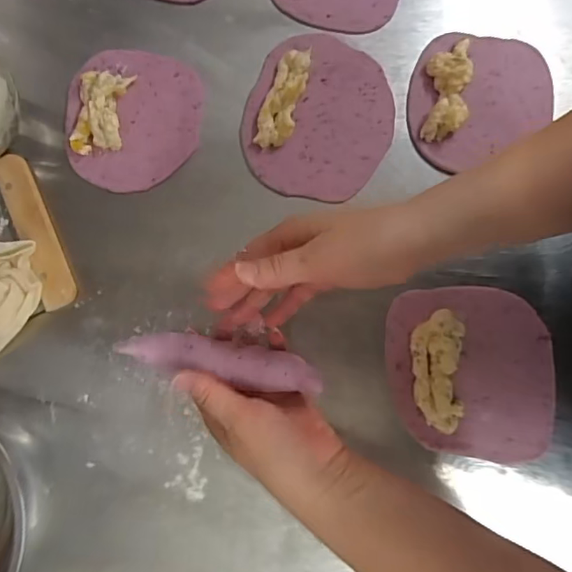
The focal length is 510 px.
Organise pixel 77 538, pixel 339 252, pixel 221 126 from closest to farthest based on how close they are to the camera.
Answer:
pixel 339 252
pixel 77 538
pixel 221 126

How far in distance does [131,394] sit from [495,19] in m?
0.508

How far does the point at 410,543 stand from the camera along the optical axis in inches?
12.63

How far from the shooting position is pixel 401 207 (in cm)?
31.8

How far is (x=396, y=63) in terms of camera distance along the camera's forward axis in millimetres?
497

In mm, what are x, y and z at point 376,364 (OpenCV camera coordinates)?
(77, 67, 470)

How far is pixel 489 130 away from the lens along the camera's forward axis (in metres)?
0.498

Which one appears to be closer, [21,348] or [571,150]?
[571,150]

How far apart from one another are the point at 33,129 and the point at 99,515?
0.380 m

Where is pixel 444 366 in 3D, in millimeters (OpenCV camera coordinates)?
(132, 65, 457)

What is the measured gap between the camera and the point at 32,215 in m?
0.431

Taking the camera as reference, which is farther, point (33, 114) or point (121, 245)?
point (33, 114)

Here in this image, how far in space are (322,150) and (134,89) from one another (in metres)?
0.191

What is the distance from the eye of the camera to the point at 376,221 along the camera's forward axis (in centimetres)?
31.4

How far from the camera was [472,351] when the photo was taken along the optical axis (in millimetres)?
475

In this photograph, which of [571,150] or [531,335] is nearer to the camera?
[571,150]

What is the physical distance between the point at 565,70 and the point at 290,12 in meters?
0.279

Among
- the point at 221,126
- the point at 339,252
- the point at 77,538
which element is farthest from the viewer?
the point at 221,126

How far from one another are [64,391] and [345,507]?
25.4 centimetres

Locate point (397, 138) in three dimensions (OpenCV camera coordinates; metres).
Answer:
(0.106, -0.143, 0.489)

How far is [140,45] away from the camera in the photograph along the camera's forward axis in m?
0.470

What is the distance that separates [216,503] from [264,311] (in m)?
0.174

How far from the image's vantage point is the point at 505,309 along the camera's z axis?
1.581ft
